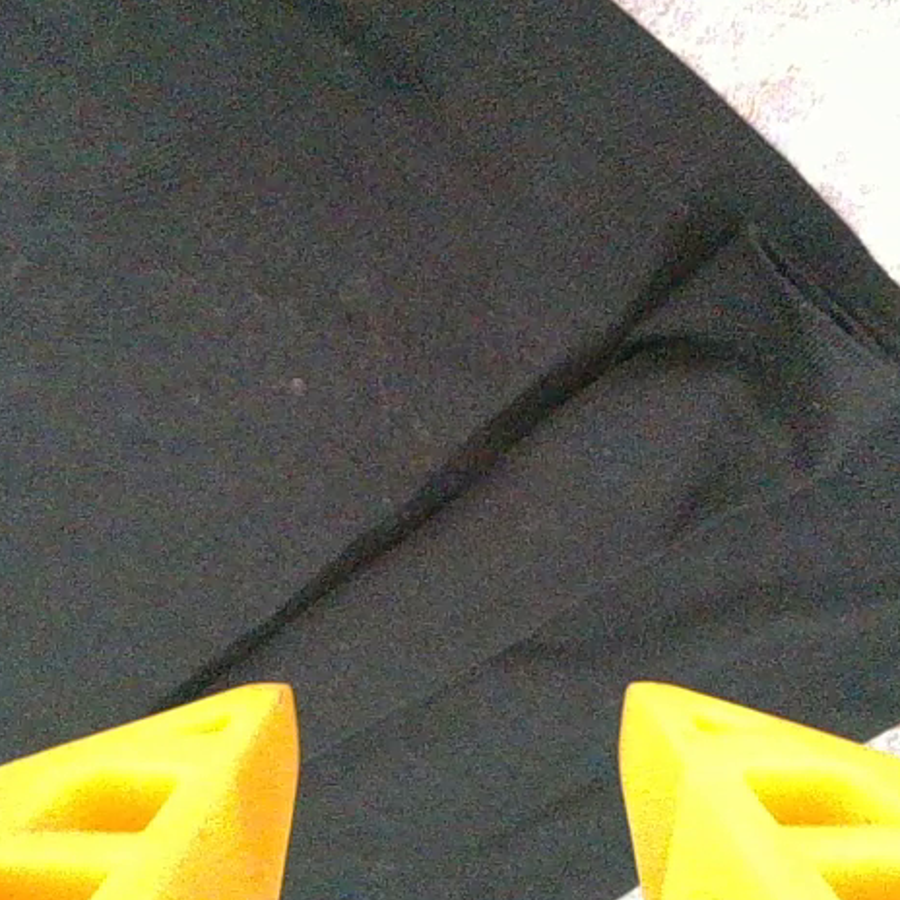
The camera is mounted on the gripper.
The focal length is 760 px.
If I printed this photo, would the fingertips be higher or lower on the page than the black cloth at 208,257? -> lower
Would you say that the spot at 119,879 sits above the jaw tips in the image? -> no
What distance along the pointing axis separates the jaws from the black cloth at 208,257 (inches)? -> 4.1
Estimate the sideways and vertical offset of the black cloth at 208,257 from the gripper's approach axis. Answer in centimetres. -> left by 5.7; up by 3.3
